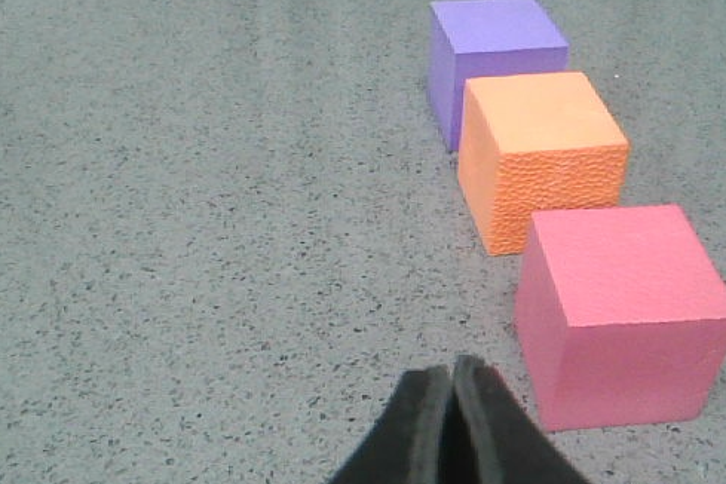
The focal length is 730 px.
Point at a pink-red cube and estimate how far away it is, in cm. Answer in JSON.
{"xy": [627, 311], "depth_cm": 24.0}
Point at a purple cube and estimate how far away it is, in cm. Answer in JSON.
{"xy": [481, 36], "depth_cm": 38.2}
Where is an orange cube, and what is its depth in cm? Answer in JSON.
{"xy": [544, 146], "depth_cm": 31.0}
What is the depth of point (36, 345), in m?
0.292
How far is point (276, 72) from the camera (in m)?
0.460
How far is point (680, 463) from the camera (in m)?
0.266
